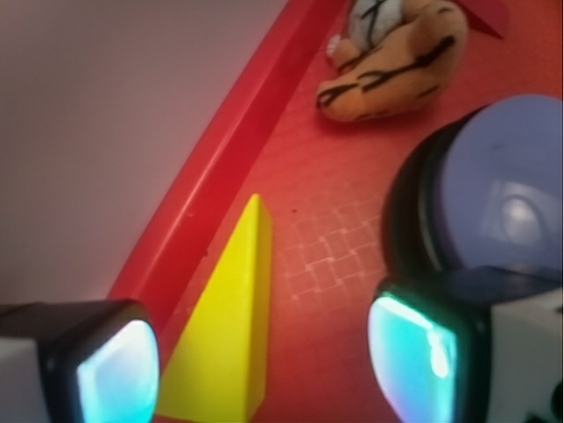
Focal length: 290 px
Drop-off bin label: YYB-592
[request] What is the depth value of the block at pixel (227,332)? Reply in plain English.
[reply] It's 7.6 centimetres away.
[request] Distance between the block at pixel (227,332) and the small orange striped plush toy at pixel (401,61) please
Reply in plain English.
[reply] 9.7 centimetres or so.
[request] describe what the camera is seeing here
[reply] Two gripper fingers with shiny cyan pads reach over a red surface with a raised edge, holding a yellow wedge, an orange striped plush toy and a round dark object with a bluish-purple top.
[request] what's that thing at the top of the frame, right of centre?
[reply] It's an orange plush toy with black stripes, partly cut off by the top edge.
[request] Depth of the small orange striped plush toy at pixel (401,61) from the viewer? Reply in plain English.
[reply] 8.9 centimetres, roughly.
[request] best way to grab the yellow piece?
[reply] Pinch across its flat sides, near the thicker end.
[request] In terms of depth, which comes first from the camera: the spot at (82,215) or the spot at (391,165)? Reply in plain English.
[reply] The spot at (82,215), by the look of it.
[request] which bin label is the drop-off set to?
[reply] The drop-off bin label is YYB-592.
